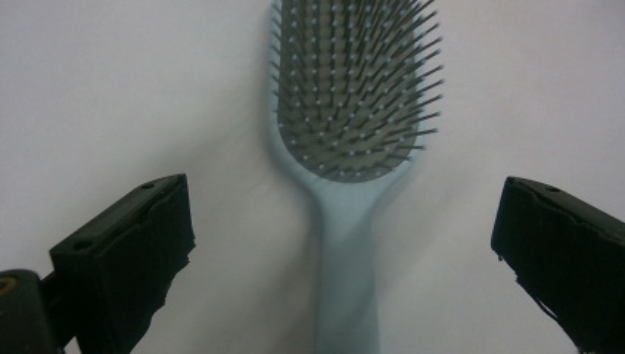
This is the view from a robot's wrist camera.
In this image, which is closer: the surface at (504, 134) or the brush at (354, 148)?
The brush at (354, 148) is nearer the lens.

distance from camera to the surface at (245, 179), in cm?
Roughly 15.2cm from the viewpoint.

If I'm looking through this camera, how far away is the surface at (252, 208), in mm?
That's 150mm.

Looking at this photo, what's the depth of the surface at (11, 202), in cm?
The depth is 14.7cm.

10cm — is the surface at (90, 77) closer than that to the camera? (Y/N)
N.

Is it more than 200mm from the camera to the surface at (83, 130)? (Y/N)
N.

